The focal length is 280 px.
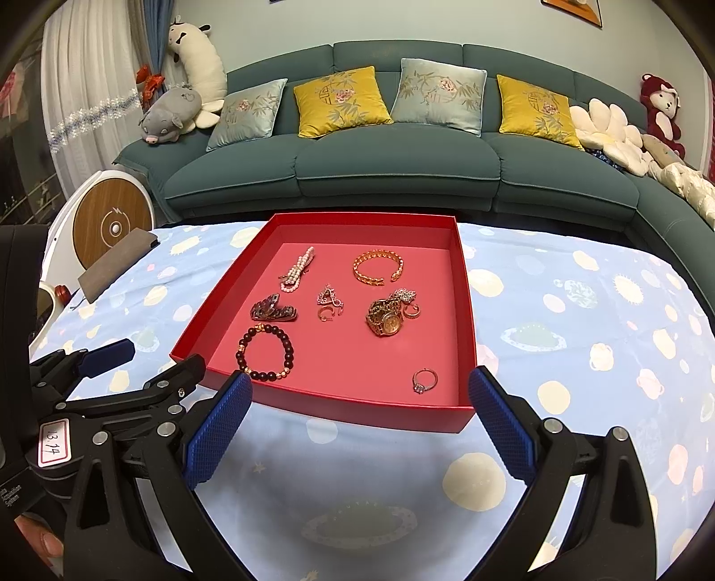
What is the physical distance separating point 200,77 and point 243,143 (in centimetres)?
81.6

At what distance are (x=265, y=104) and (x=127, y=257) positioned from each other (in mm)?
1076

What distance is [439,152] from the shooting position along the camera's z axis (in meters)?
0.79

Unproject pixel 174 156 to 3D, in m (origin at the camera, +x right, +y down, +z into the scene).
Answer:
(-0.906, -0.662, 1.020)

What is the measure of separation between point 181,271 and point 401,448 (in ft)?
1.27

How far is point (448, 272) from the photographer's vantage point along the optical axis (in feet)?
1.01

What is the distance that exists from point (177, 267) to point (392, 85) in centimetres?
126.3

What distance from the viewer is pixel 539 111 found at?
0.83m

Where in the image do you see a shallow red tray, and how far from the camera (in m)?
(358, 409), 0.168 m

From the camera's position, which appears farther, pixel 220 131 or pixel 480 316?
pixel 220 131

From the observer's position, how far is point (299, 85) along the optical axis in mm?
1117

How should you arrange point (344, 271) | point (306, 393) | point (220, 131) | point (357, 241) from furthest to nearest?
point (220, 131) → point (357, 241) → point (344, 271) → point (306, 393)

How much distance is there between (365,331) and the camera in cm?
25.6

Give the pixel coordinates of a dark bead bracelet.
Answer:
(265, 353)

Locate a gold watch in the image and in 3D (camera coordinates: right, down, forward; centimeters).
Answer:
[387,319], at (2.6, 2.6, 24.3)

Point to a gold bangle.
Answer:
(378, 268)

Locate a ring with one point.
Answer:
[423,380]

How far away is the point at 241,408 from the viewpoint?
97mm

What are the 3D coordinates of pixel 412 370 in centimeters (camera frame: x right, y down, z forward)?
(4.6, 6.7, 22.0)

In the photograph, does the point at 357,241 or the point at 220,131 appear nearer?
the point at 357,241

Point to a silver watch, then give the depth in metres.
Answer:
(273, 309), 0.265 metres

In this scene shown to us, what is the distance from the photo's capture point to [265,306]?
268 millimetres

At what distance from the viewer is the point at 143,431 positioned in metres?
0.07
